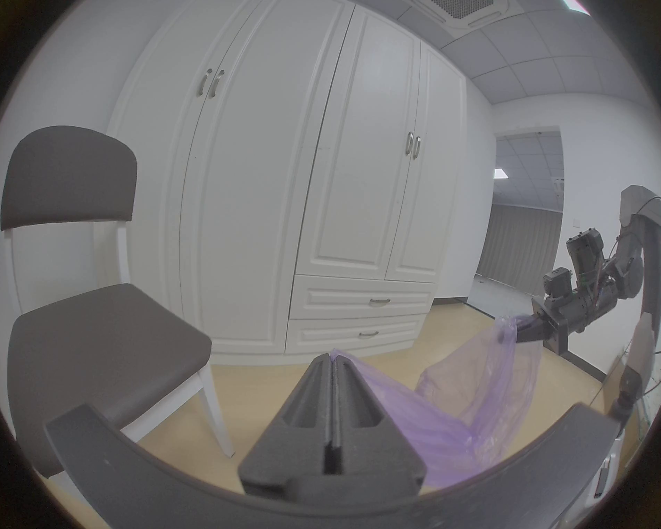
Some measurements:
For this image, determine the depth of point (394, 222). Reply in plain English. The z-distance from the camera to point (394, 222) is 28.3 in.
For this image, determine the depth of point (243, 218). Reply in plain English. The z-distance from the camera to point (243, 218) is 20.7 in.
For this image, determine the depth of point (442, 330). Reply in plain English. The z-distance from the camera to point (442, 330) is 51.4 in.
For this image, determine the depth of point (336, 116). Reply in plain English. The z-distance from the camera to point (336, 116) is 20.5 in.
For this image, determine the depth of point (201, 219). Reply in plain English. The z-distance from the camera to point (201, 219) is 18.9 in.
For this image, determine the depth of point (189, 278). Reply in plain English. The z-distance from the camera to point (189, 278) is 20.2 in.
